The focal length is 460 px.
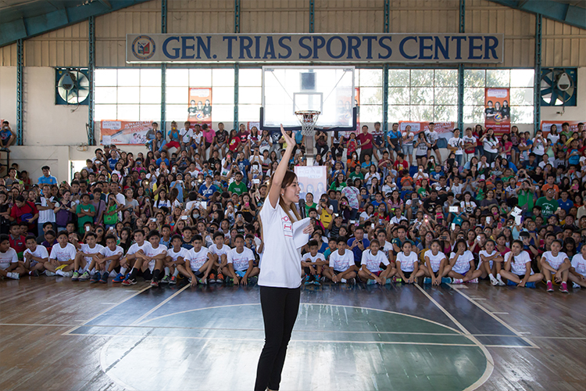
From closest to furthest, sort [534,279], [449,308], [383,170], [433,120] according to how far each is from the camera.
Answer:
1. [449,308]
2. [534,279]
3. [383,170]
4. [433,120]

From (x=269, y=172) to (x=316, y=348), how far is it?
367 inches

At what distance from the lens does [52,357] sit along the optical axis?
15.9 feet

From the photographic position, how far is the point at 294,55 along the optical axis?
17.5 m

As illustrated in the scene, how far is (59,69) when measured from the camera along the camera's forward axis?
18.4 meters

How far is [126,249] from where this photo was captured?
35.3ft

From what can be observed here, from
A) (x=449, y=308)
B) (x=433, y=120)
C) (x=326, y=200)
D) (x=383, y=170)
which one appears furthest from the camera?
(x=433, y=120)

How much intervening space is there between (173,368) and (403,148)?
520 inches

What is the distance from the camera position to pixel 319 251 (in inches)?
401

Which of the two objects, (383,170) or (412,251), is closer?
(412,251)

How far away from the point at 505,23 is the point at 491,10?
767 mm

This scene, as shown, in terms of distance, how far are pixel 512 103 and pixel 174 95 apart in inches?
516

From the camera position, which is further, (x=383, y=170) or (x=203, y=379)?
(x=383, y=170)

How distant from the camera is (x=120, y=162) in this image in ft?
47.6

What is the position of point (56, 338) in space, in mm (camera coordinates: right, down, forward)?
(-2802, 1700, 5504)

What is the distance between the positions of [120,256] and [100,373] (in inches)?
227

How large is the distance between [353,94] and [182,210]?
6.22 meters

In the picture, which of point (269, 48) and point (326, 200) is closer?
point (326, 200)

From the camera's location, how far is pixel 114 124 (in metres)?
18.1

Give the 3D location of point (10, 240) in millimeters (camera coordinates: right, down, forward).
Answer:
(-6398, 1018, 10516)

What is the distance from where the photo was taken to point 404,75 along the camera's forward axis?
17953 millimetres

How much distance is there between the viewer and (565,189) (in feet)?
42.7

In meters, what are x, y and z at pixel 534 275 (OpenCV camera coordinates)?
(4.86, 1.62, 9.37)
